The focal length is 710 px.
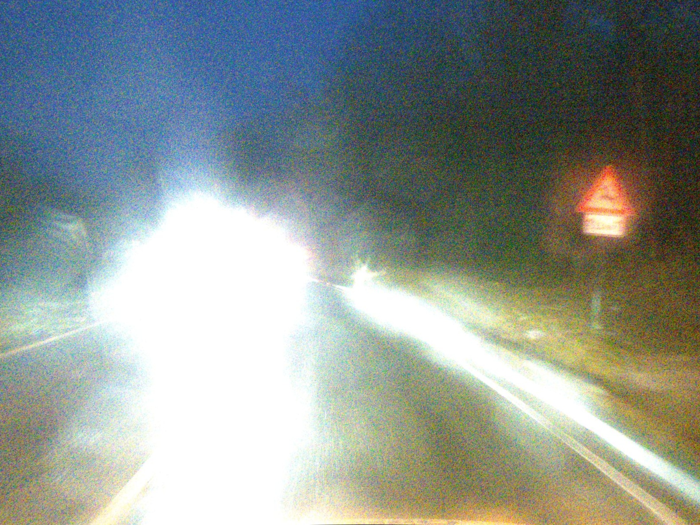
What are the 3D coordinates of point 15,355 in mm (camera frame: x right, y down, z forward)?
(-5443, 1432, 11625)

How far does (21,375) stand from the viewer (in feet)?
31.3

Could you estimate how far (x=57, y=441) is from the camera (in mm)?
6359

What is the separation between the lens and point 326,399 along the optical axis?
26.3 feet

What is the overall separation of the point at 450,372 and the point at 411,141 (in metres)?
17.5

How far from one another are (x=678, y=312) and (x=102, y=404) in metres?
11.5

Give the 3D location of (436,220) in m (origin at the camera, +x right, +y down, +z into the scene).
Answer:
(4.11, -1.92, 33.50)

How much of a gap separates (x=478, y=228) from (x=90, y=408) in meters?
21.7

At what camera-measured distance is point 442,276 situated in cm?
2671

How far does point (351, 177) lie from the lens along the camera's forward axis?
4800 cm

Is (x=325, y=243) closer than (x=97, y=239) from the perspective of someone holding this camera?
Yes

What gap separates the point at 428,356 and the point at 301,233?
66497 millimetres

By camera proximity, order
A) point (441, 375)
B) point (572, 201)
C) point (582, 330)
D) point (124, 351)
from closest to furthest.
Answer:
point (441, 375)
point (572, 201)
point (124, 351)
point (582, 330)

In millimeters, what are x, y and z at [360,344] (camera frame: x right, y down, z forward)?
(206, 1469, 13354)

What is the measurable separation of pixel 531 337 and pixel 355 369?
192 inches

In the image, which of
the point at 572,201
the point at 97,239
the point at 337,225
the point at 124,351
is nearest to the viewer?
the point at 572,201

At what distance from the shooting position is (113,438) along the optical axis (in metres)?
6.43

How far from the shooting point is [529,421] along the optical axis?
7081 mm

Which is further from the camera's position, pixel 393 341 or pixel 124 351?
pixel 393 341

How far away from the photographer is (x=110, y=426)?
672 centimetres

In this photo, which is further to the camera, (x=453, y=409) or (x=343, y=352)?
(x=343, y=352)

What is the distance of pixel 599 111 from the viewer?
1797 cm

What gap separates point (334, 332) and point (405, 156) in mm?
13146
